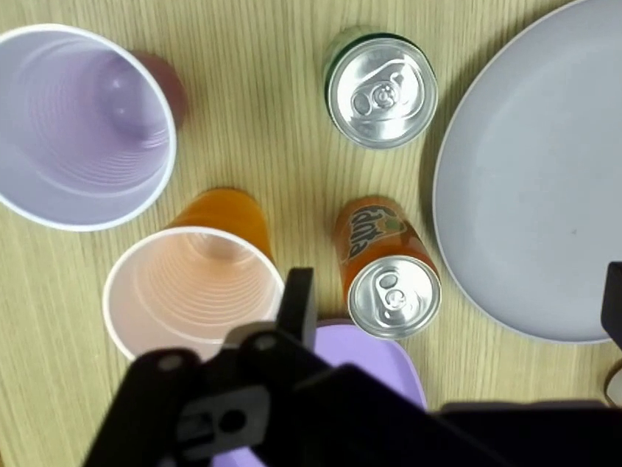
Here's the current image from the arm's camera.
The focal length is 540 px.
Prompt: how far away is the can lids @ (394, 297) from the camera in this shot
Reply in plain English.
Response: It's 29.1 centimetres away.

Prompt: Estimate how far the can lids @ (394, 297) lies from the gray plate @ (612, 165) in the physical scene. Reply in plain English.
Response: They're about 21.3 centimetres apart.

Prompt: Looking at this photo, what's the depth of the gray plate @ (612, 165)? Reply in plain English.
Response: Roughly 37.8 centimetres from the viewpoint.

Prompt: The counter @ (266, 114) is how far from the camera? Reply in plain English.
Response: Close to 36.6 centimetres.

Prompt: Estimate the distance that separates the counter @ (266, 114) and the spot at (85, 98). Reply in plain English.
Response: Roughly 10.9 centimetres in a straight line.

